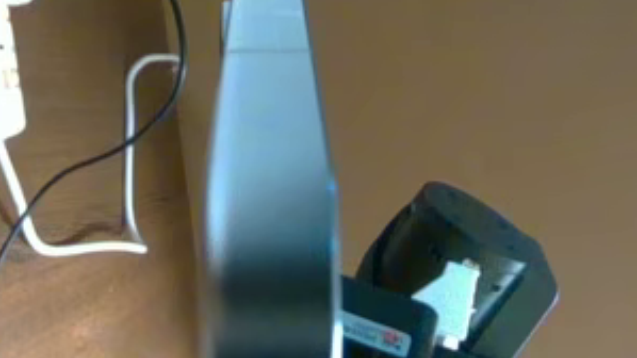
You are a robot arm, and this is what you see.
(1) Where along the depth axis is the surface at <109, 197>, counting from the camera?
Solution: ~74.6 cm
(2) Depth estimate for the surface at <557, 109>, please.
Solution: ~87.4 cm
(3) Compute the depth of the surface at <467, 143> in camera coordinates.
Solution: ~89.7 cm
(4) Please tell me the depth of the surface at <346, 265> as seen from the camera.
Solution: ~93.7 cm
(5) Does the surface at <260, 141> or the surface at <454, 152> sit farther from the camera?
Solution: the surface at <454, 152>
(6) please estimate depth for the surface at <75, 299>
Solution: ~65.4 cm
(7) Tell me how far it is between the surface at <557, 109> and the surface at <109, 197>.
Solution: ~54.8 cm
